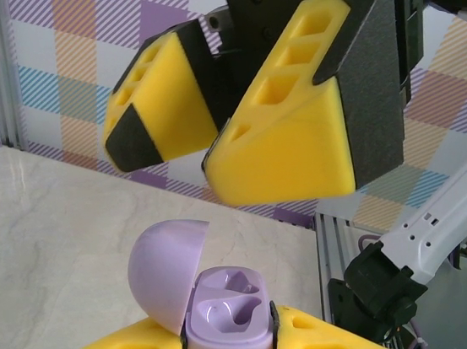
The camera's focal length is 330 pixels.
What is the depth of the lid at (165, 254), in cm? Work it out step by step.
Actual size ≈ 2.3 cm
Edge pixels: (151, 318), (174, 219)
Apparent size = √((174 − 151)² + (318 − 219)²) = 102 px
Distance from the camera = focal length × actual size / apparent size = 330 × 2.3 / 102 = 7.4 cm
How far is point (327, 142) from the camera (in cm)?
8.3
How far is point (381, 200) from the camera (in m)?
0.723
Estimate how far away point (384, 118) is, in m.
0.096
